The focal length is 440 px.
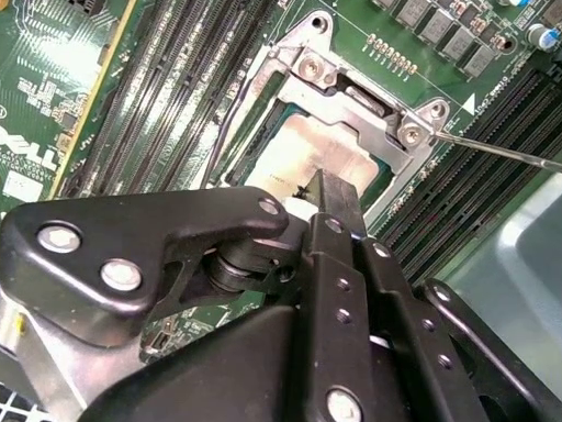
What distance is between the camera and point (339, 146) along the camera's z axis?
0.17m

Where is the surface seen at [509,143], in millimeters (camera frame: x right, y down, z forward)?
(92, -27, 172)

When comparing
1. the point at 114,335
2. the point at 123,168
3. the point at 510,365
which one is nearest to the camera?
the point at 114,335

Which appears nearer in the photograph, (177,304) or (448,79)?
(177,304)

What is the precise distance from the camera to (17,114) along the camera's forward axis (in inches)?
6.45

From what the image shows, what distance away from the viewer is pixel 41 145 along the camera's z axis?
0.17m

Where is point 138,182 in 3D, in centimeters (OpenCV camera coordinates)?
(-5.7, -1.1, 17.6)

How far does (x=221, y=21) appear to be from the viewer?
0.485 ft

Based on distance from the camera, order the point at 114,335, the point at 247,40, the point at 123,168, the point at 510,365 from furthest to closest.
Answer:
the point at 123,168
the point at 247,40
the point at 510,365
the point at 114,335

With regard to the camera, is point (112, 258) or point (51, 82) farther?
point (51, 82)

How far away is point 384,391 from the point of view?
0.255 ft

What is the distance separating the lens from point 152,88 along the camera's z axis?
15.7cm

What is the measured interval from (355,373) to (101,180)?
13.9cm

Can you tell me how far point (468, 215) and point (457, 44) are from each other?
0.08 m

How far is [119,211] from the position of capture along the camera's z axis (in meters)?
0.08

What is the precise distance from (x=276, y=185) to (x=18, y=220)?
11.3cm

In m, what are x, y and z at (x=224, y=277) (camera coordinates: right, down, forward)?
(-0.014, 0.017, 0.111)

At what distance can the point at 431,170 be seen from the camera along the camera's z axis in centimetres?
18.0

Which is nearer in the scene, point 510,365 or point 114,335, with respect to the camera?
point 114,335

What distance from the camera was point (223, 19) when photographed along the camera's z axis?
148 millimetres

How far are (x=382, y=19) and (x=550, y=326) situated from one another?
0.13 m

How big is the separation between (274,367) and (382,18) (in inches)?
4.96
